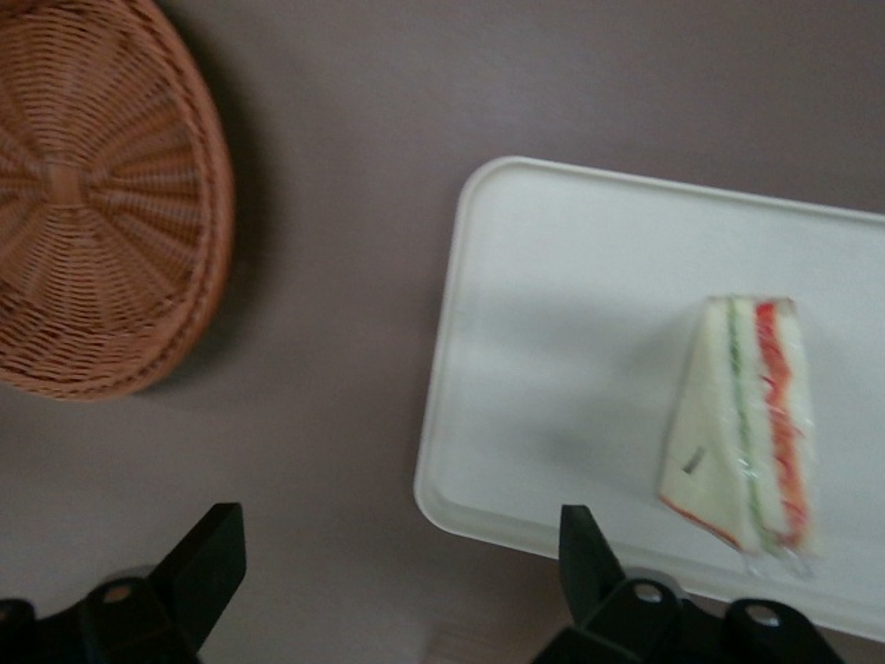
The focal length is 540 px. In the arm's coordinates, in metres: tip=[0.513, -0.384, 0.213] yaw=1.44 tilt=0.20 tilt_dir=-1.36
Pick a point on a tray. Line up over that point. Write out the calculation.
Tray: at (555, 278)
Where the gripper would land: (485, 345)
Error right in the image ~ 0.044 m
Error up in the image ~ 0.046 m
Image right, in the arm's axes = (cos(yaw), sin(yaw)) = (cos(1.44), sin(1.44)) = (0.130, 0.991)
Image up, in the arm's axes = (-sin(yaw), cos(yaw)) = (-0.991, 0.130)
Move = error right * image right + error up * image up = 0.044 * (0.130, 0.991) + 0.046 * (-0.991, 0.130) = (-0.040, 0.050) m
Goal = tip + move = (0.513, -0.384) + (-0.040, 0.050) = (0.473, -0.334) m
Length of the move = sqrt((-0.040)**2 + 0.050**2) = 0.064 m
Lined up to begin with (within 0.02 m)? 0.064 >= 0.02, so no
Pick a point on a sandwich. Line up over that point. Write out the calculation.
Sandwich: at (743, 415)
Where the gripper would land: (485, 345)
Error right in the image ~ 0.160 m
Error up in the image ~ -0.033 m
Image right, in the arm's axes = (cos(yaw), sin(yaw)) = (cos(1.44), sin(1.44)) = (0.130, 0.991)
Image up, in the arm's axes = (-sin(yaw), cos(yaw)) = (-0.991, 0.130)
Move = error right * image right + error up * image up = 0.160 * (0.130, 0.991) + (-0.033) * (-0.991, 0.130) = (0.054, 0.154) m
Goal = tip + move = (0.513, -0.384) + (0.054, 0.154) = (0.567, -0.230) m
Length of the move = sqrt(0.054**2 + 0.154**2) = 0.163 m
Lined up to begin with (within 0.02 m)? 0.163 >= 0.02, so no
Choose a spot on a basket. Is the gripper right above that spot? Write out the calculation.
Basket: at (97, 192)
Where the gripper would land: (485, 345)
Error right in the image ~ -0.271 m
Error up in the image ~ 0.106 m
Image right, in the arm's axes = (cos(yaw), sin(yaw)) = (cos(1.44), sin(1.44)) = (0.130, 0.991)
Image up, in the arm's axes = (-sin(yaw), cos(yaw)) = (-0.991, 0.130)
Move = error right * image right + error up * image up = -0.271 * (0.130, 0.991) + 0.106 * (-0.991, 0.130) = (-0.140, -0.255) m
Goal = tip + move = (0.513, -0.384) + (-0.140, -0.255) = (0.373, -0.639) m
Length of the move = sqrt((-0.140)**2 + (-0.255)**2) = 0.291 m
Lined up (within 0.02 m)? 0.291 >= 0.02, so no
